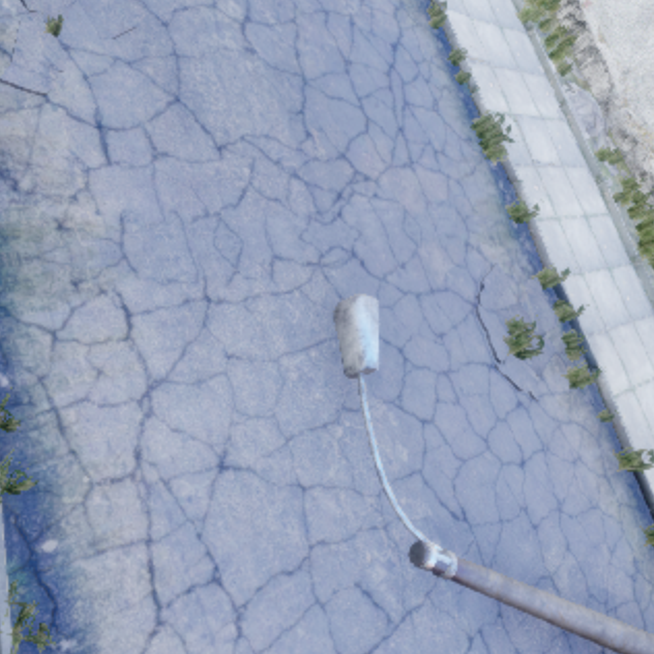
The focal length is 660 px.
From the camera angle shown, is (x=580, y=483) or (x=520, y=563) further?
(x=580, y=483)

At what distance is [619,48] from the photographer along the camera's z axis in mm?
14372

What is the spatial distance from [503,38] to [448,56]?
92.3 inches

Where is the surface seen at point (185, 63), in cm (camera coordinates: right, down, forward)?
(-161, -297, 721)

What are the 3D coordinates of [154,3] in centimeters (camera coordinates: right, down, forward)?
(-197, -367, 720)

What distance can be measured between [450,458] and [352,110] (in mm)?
4672

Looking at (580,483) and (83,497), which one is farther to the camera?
(580,483)

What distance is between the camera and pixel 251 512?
5924 mm

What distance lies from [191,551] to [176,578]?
0.24 meters

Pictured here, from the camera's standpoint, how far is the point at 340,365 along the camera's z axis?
23.8 feet

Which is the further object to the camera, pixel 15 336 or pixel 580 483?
pixel 580 483

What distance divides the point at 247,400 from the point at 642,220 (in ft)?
35.6

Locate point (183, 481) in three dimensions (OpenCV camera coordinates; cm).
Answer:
(-125, 131, 557)

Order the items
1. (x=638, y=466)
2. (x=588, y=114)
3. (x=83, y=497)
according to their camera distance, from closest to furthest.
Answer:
(x=83, y=497) < (x=638, y=466) < (x=588, y=114)

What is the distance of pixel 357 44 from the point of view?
9607mm

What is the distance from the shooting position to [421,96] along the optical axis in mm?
10270

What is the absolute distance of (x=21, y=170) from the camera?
5457mm

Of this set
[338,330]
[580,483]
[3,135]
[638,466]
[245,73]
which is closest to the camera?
[3,135]

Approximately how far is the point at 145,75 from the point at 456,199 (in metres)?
4.96

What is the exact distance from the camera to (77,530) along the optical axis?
485 centimetres

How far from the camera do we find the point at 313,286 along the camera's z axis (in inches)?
291

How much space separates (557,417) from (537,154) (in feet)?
16.1

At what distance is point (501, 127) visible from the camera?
38.1ft
